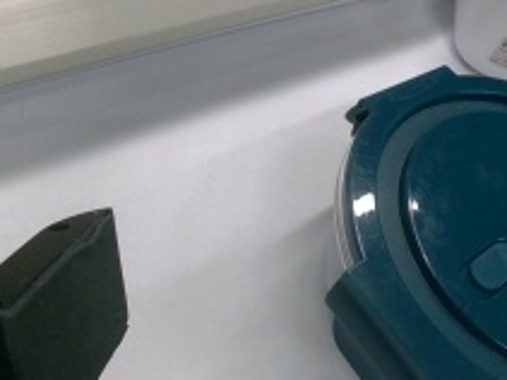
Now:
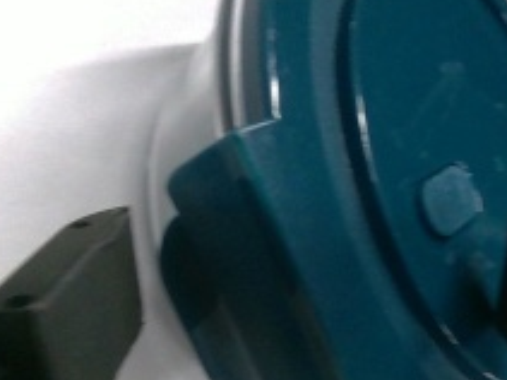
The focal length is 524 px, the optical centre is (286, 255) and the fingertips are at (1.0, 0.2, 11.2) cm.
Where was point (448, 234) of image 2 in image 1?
[496, 288]
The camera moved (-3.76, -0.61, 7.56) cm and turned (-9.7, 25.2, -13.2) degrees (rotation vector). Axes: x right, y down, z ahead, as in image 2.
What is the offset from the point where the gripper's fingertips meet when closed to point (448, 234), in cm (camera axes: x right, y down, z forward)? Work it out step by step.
Same point in image 1: (496, 288)
Lens distortion: small
Without the rotation = (496, 288) rotated by (9.7, -25.2, 13.2) degrees = (255, 217)
Parallax in x = 255 - 448 = -193 px
Pixels from centre = 255 - 286 = -31 px
Depth = (focal length × move right - pixels from centre × move ahead) / parallax = (524 × (-3.76) - (-31) × 7.56) / (-193) = (-1970.24 - (-234.36)) / (-193) = -1735.88 / (-193) = 9.0 cm
Right of the camera = (x - centre x) × depth / focal length = (448 - 286) × 9.0 / 524 = 2.8 cm
Down from the camera = (y - centre y) × depth / focal length = (234 - 255) × 9.0 / 524 = -0.4 cm
Offset = (right, down, depth) - fingertips = (2.8, -0.4, 9.0) - (1.0, 0.2, 11.2) = (1.8, -0.6, -2.2) cm
Between the fingers? maybe
